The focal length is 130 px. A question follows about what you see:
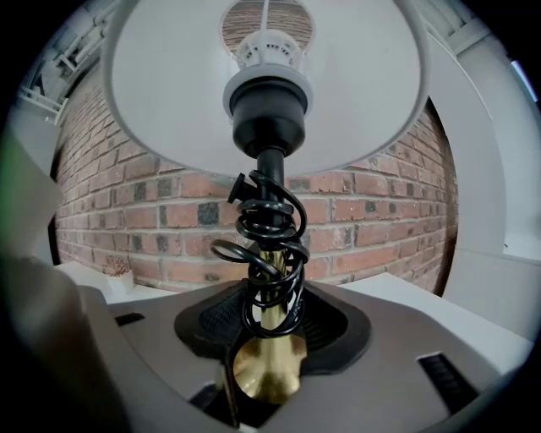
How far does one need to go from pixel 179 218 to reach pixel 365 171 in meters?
0.421

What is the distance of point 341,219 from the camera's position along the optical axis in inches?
9.83

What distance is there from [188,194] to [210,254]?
0.414 feet

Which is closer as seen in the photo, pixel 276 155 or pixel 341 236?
pixel 276 155

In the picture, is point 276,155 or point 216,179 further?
point 216,179

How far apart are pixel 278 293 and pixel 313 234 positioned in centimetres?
18.5

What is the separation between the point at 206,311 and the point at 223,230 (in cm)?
19.1

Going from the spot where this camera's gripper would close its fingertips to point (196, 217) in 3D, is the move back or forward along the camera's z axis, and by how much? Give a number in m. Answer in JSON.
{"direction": "forward", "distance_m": 0.121}

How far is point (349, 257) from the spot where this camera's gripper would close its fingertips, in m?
0.239

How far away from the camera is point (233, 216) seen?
0.233 metres

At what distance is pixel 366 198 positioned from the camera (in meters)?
0.254

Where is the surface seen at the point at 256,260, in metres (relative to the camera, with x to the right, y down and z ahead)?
(-0.009, 0.027, 0.075)

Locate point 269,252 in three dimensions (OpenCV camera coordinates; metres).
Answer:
(-0.001, 0.023, 0.078)

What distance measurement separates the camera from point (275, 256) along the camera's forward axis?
7.9 centimetres

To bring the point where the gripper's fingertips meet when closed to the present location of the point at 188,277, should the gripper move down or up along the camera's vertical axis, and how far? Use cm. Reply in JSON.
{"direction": "down", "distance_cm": 7.8}

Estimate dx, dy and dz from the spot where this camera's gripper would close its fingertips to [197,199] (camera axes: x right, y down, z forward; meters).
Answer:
(-0.137, -0.086, 0.119)

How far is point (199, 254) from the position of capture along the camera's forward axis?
230 mm

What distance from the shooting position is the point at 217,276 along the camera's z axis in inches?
9.22

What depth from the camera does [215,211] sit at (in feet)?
0.753

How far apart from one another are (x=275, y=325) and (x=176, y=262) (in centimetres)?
25.3

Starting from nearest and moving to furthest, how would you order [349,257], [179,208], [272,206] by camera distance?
[272,206], [179,208], [349,257]

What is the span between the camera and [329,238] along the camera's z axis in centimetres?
24.9

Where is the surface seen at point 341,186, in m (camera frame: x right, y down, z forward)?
(0.149, -0.064, 0.248)

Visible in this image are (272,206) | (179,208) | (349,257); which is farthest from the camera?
(349,257)

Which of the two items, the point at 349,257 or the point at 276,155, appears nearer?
the point at 276,155

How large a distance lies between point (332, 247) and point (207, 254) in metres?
0.256

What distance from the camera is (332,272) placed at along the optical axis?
0.253 m
